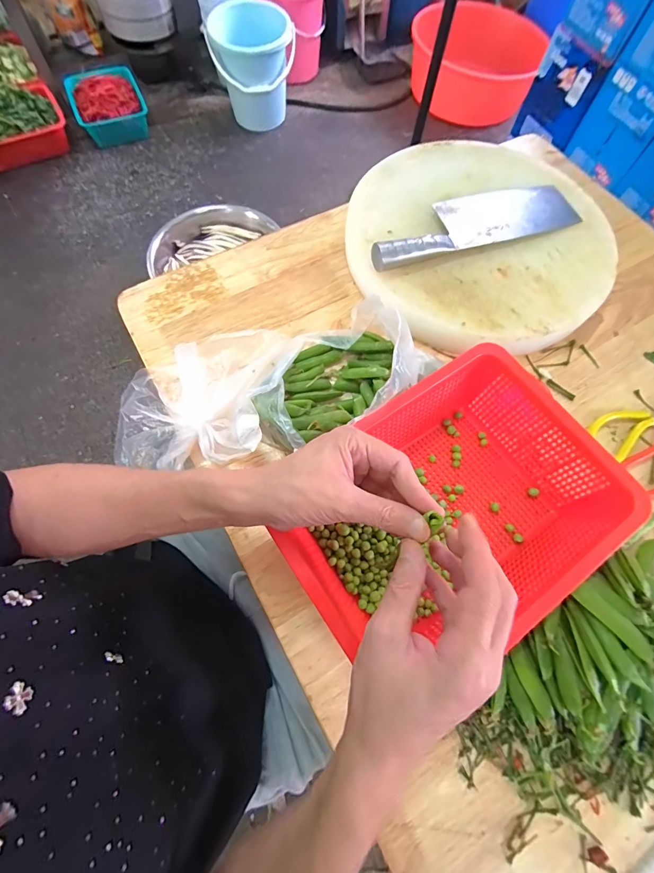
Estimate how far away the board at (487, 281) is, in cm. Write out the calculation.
Endpoints: (345, 248), (618, 248)
True span ≈ 38.1 cm
Apparent span = 618 - 345 = 273 px
Focal length ≈ 370 px
Distance from the camera = focal length · true span / apparent span = 370 · 38.1 / 273 = 51.6 cm
